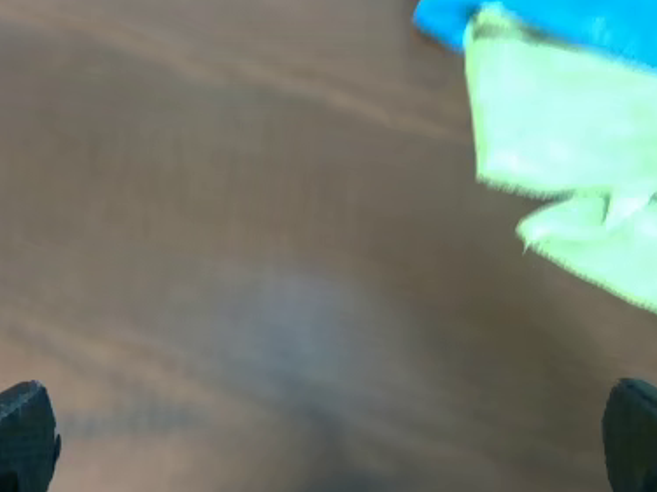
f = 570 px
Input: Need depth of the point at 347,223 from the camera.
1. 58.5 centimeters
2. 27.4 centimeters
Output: 2
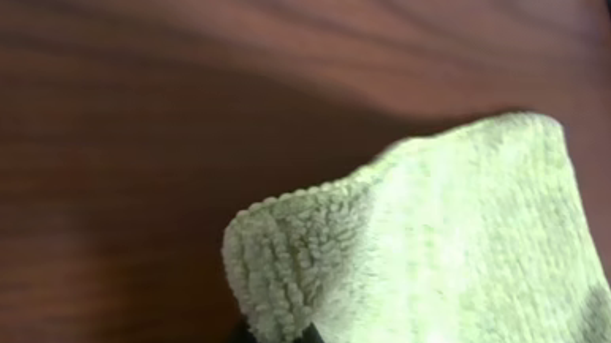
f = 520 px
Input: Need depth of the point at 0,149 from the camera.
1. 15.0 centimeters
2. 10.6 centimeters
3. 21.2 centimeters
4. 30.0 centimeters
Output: 1
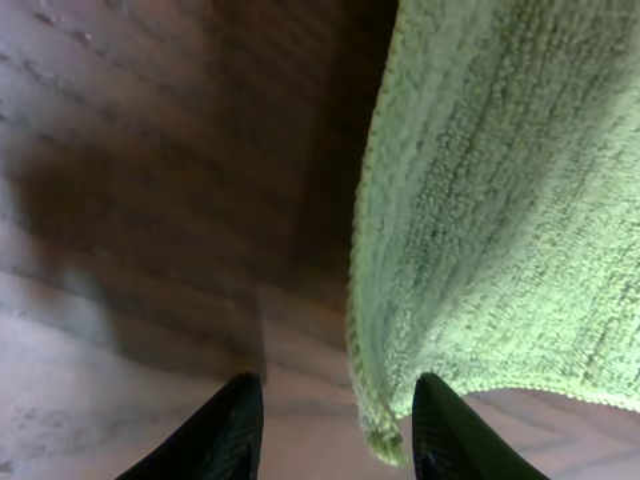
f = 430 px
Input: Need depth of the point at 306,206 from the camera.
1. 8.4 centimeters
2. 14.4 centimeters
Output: 1
